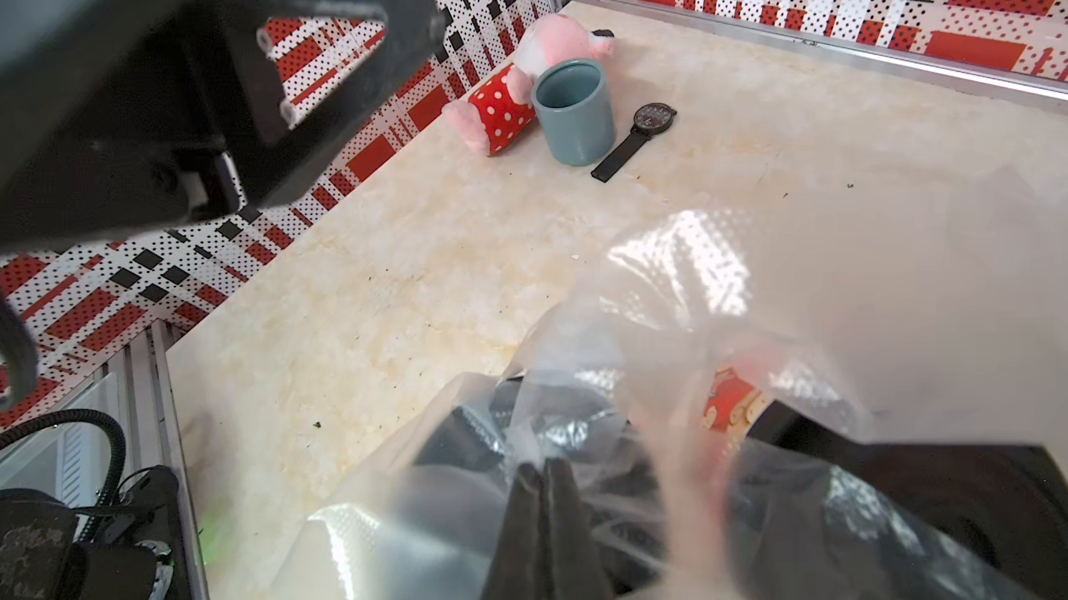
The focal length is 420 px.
1. Please report the distance between the lens and the black watch seen at (634,140).
The camera is 44.8 centimeters from the black watch seen at (634,140).
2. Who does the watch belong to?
I can't tell who owns the watch from this photo.
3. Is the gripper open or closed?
The gripper looks closed, with its two dark fingertips together.
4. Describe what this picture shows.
A robot gripper is over a pale marbled table with clear plastic and dark items in front of it, while a mug, a watch and a pink plush toy sit near a red, black and white patterned wall covering.
5. Please compute the straight-line distance between the plush toy seen at (520,80) and the black watch seen at (634,140).
roughly 13.4 centimeters
6. Would you mind estimating how wide the grey-blue mug seen at (574,112) is?
About 7.1 centimeters across.
